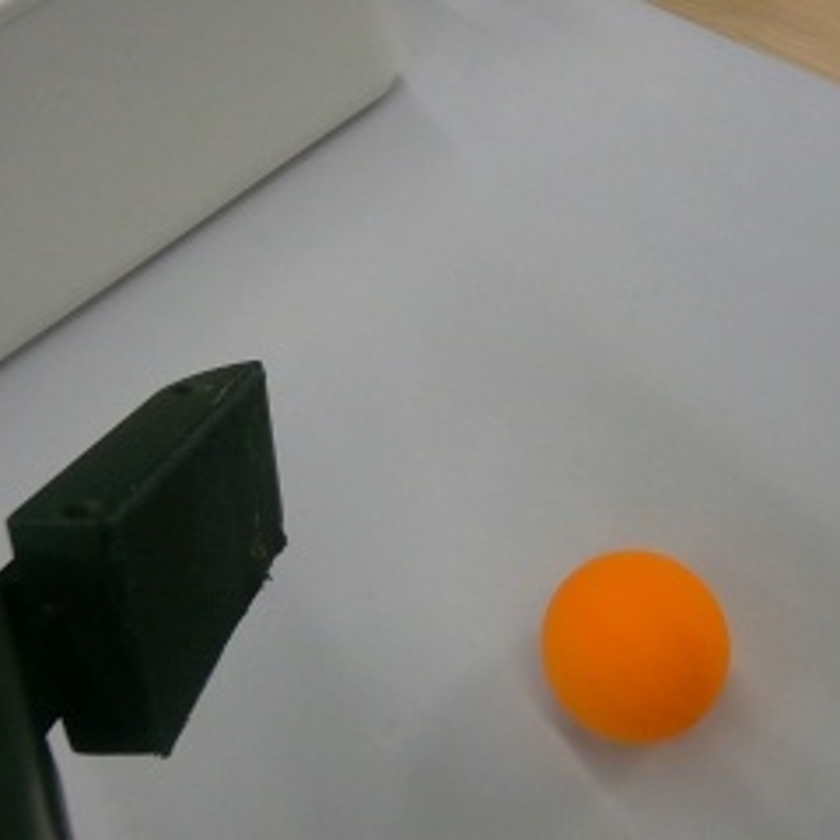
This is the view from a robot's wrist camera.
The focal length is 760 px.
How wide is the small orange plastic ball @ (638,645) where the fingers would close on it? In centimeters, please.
3.9cm
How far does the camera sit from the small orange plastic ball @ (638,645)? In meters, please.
0.155m
